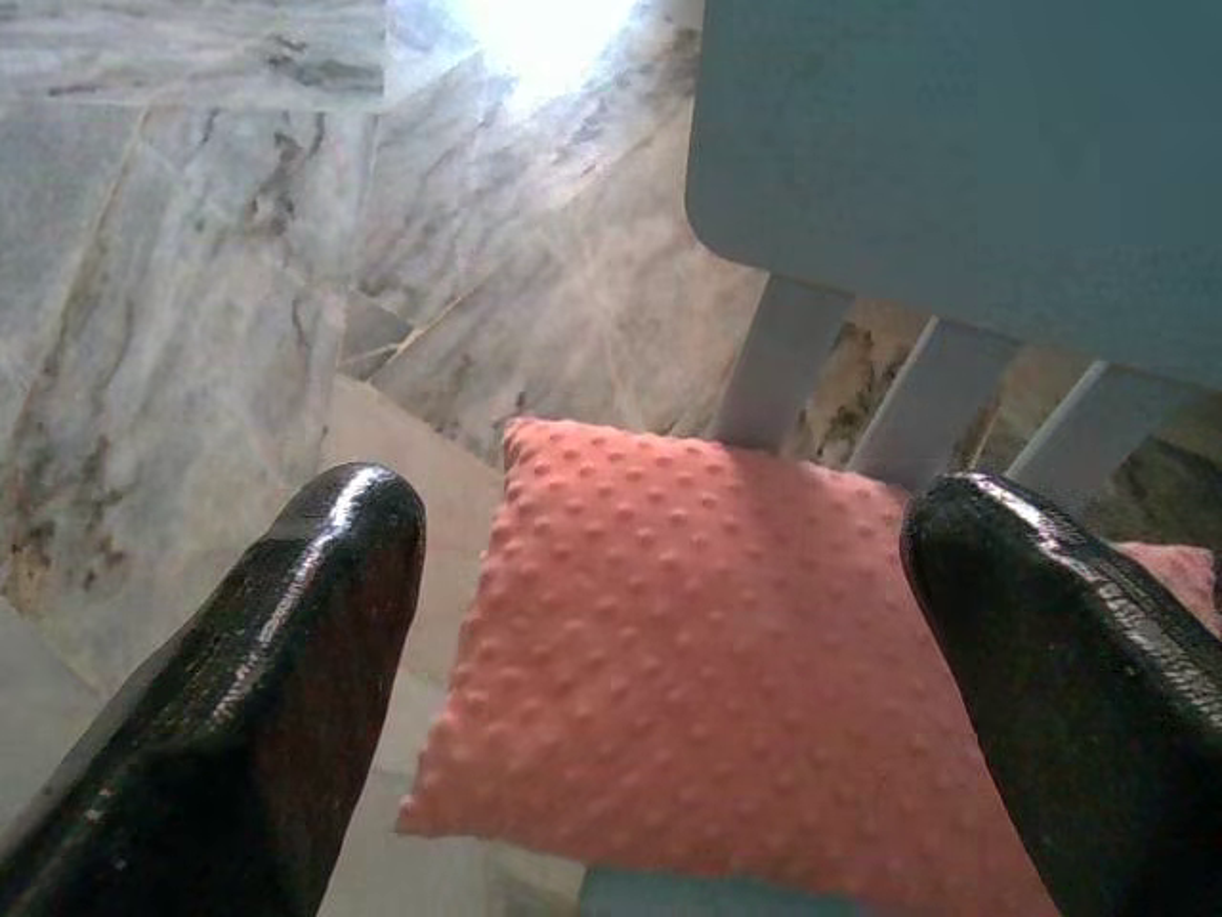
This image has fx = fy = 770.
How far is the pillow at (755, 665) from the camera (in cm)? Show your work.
True span: about 21.9 cm
Edge pixels: (724, 873), (786, 461)
Span in the image = sqrt((786 - 724)^2 + (873 - 461)^2) = 417 px
Distance from the camera = focal length * true span / span in the image = 770 * 21.9 / 417 = 40.4 cm
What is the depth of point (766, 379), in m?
0.448
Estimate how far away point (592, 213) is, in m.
1.037
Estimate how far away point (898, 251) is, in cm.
37.2
